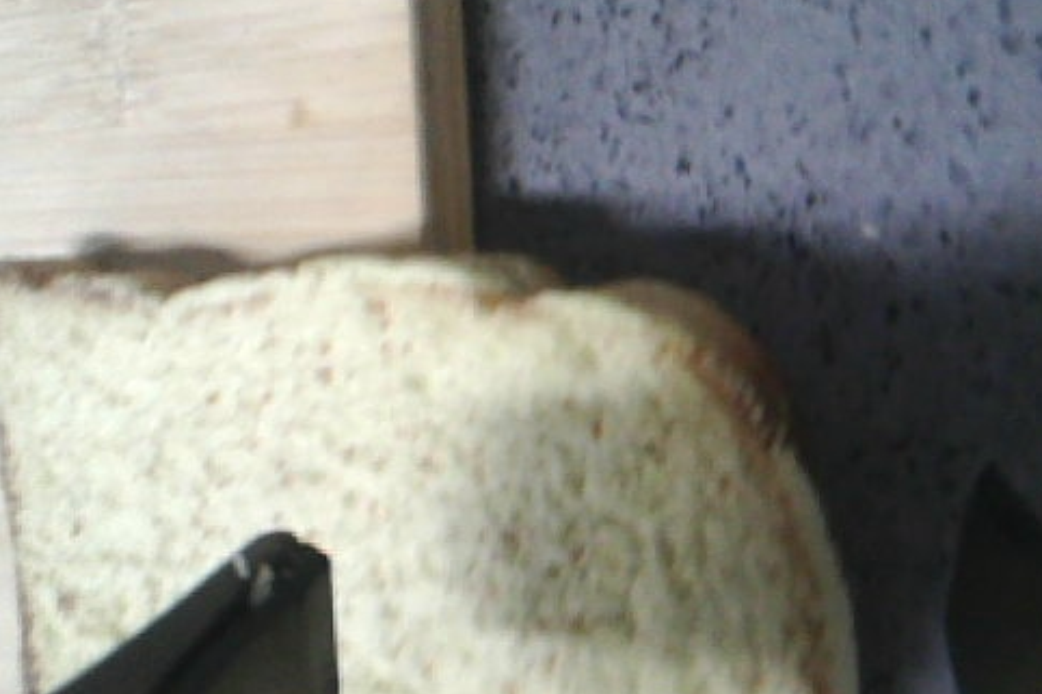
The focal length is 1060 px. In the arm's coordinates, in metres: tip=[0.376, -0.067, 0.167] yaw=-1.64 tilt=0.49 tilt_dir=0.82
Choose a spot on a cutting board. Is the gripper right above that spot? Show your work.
Cutting board: pixel (199, 55)
Going straight down, the gripper lands at: (711, 543)
Gap right in the image ≈ -0.094 m
Gap up in the image ≈ 0.074 m
Image right, in the arm's axes = (cos(yaw), sin(yaw)) = (cos(-1.64), sin(-1.64)) = (-0.069, -0.998)
Image up, in the arm's axes = (-sin(yaw), cos(yaw)) = (0.998, -0.069)
Move = gap right × image right + gap up × image up = -0.094 × (-0.069, -0.998) + 0.074 × (0.998, -0.069) = (0.080, 0.089) m
New position = tip + move = (0.376, -0.067) + (0.080, 0.089) = (0.456, 0.022) m
Length of the move = √(0.080² + 0.089²) = 0.120 m
Lined up (within 0.02 m)? 0.120 ≥ 0.02, so no
